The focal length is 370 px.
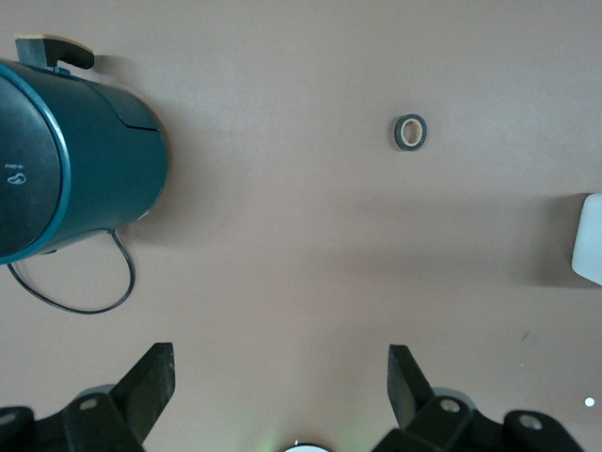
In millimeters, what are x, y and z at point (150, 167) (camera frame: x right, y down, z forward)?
(-230, -94, 543)

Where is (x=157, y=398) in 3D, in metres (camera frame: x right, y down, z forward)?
(-0.055, 0.064, 0.137)

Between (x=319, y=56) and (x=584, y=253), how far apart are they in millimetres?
534

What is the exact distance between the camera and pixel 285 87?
58.2 centimetres

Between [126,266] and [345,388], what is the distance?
46.8 cm

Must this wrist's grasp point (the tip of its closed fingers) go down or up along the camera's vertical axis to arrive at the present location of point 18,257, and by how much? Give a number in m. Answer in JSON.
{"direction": "up", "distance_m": 0.033}

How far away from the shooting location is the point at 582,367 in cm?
66.9

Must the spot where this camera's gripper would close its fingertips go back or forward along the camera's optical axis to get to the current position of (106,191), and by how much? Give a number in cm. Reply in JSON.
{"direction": "forward", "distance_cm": 27.1}

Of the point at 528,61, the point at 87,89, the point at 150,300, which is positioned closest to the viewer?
the point at 87,89

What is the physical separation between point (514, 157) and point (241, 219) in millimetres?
467

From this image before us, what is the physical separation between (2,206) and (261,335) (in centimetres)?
44.3

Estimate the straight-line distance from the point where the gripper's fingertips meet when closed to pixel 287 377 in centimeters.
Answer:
57.1

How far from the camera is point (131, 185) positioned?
0.496 metres

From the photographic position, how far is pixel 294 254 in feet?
2.101

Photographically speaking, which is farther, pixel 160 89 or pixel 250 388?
pixel 250 388

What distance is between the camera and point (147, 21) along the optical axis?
0.567 metres

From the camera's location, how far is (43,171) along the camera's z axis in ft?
1.171

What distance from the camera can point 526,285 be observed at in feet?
2.097

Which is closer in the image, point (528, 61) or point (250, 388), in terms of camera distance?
point (528, 61)

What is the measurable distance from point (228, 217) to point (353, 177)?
0.735 feet

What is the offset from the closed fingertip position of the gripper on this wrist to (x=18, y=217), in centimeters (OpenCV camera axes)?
(-28.0, -7.5, 20.3)

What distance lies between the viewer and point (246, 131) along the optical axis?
1.963 feet

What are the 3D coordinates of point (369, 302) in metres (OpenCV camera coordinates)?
(0.117, 0.131, 0.655)

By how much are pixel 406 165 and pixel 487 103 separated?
0.158 meters

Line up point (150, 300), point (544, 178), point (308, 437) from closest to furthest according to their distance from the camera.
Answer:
point (544, 178) → point (150, 300) → point (308, 437)

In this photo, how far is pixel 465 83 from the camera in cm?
57.1

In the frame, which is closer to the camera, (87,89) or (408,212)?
(87,89)
